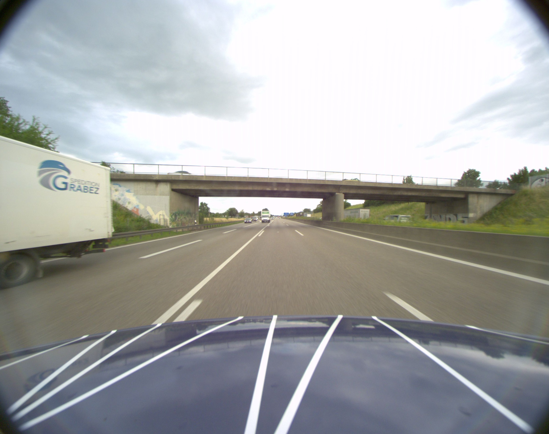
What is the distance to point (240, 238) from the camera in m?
15.4

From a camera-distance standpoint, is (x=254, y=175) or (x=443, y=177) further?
(x=443, y=177)

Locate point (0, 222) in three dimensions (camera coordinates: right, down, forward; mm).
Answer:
(-5997, 81, 4201)

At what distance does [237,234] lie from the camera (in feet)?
59.8

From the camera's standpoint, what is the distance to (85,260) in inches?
261

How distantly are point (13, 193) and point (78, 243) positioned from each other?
1.99m

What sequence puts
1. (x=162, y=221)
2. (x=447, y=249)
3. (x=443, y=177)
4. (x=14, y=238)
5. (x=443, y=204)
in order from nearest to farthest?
(x=14, y=238)
(x=447, y=249)
(x=162, y=221)
(x=443, y=177)
(x=443, y=204)

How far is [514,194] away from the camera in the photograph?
29.6m

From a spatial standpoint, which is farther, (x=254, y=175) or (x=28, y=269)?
(x=254, y=175)

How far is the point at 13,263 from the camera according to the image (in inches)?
178

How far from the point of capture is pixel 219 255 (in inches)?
343

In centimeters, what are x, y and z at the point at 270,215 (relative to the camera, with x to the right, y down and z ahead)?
(-134, -99, 5477)

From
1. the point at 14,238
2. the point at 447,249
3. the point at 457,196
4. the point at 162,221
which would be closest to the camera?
the point at 14,238

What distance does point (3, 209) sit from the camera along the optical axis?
4.27m

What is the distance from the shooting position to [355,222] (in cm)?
1708

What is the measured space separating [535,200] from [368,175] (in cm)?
2182

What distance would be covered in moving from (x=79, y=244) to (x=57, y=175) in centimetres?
206

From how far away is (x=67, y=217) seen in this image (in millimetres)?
5585

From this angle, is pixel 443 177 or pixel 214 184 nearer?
pixel 214 184

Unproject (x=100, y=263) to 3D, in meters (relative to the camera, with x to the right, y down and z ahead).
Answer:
(-6.79, 1.71, 7.48)

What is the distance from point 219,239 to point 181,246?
10.8 feet

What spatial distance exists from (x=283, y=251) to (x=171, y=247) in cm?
671

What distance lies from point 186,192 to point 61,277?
20.8 meters
